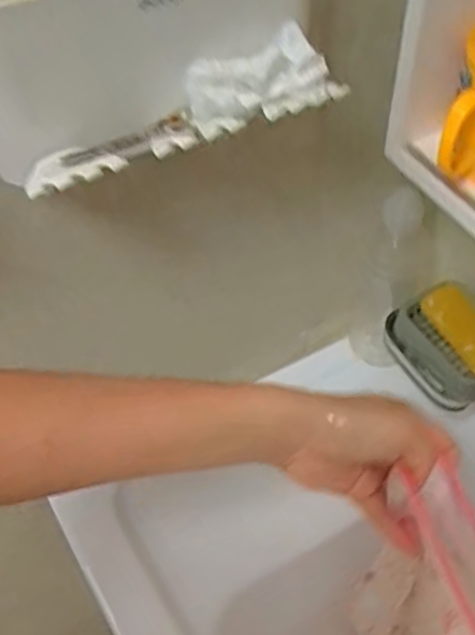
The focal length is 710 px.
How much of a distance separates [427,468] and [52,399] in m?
0.241

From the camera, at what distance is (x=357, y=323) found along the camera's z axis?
2.851ft

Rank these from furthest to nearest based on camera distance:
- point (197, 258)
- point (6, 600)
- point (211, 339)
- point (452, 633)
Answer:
point (6, 600), point (211, 339), point (197, 258), point (452, 633)

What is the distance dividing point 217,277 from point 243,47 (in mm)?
225

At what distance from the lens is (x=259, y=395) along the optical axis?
0.430 meters

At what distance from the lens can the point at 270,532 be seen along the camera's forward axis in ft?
2.362

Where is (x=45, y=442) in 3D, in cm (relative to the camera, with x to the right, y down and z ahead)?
(-10.5, 7.0, 39.5)

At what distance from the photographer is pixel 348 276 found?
2.611 ft

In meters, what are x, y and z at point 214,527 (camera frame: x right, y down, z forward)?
(-0.023, 0.214, 0.705)

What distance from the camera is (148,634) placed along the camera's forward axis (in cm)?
65.6

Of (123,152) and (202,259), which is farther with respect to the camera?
(202,259)

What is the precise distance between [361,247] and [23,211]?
38.9cm

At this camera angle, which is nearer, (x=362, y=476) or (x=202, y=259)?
(x=362, y=476)

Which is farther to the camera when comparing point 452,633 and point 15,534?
point 15,534

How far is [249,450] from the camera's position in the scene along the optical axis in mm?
436

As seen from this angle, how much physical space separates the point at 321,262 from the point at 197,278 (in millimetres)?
161

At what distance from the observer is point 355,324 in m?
0.867

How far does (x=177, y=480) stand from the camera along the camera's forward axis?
2.273ft

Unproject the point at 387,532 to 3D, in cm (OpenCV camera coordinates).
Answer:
(10.8, 15.4, 49.2)

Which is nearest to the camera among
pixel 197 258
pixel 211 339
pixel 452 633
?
pixel 452 633

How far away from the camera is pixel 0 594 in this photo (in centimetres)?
84.7

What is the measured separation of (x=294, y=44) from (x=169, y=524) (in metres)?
0.443

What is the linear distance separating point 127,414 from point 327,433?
0.122m
